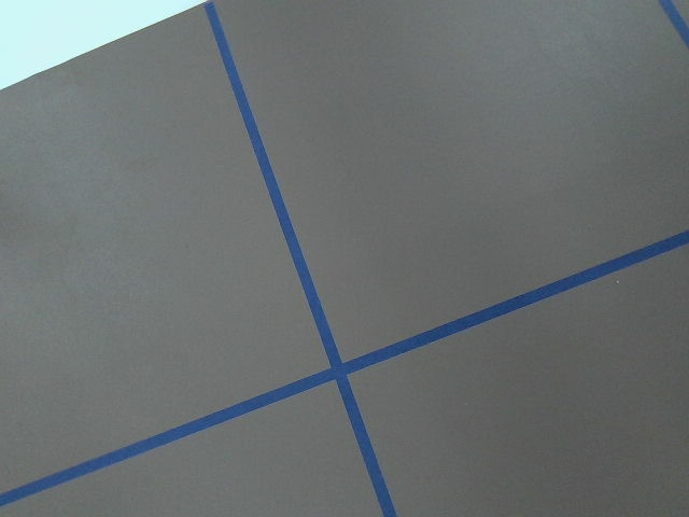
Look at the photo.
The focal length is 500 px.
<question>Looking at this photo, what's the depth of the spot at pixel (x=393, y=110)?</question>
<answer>47.0 cm</answer>
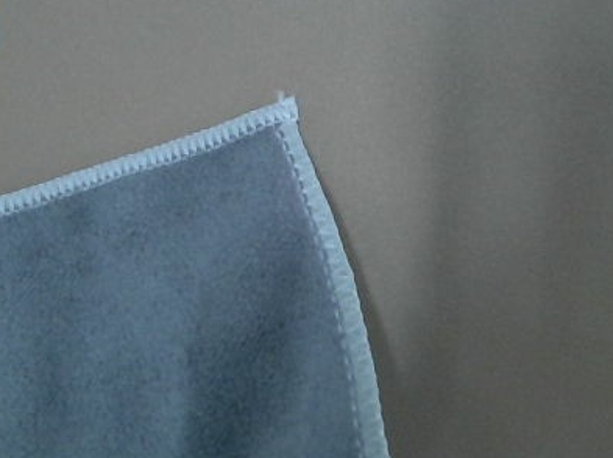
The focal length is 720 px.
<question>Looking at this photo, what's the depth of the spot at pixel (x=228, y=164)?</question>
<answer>20.6 cm</answer>
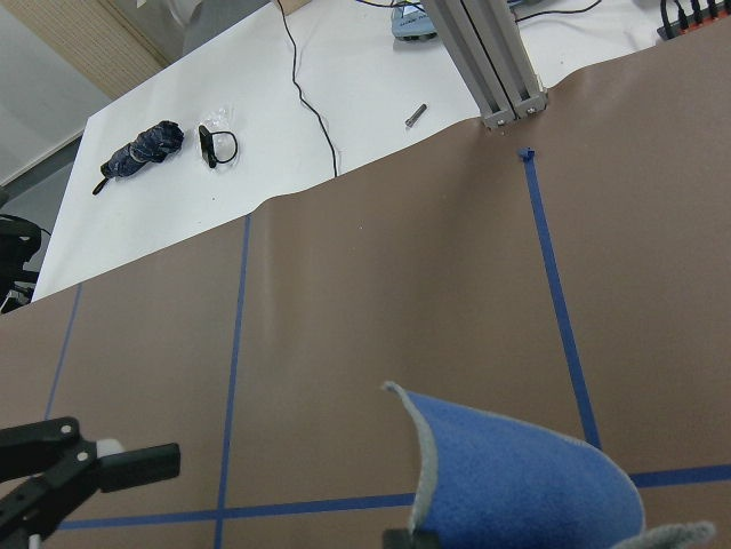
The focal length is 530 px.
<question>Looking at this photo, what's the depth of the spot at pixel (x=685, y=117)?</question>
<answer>48.4 cm</answer>
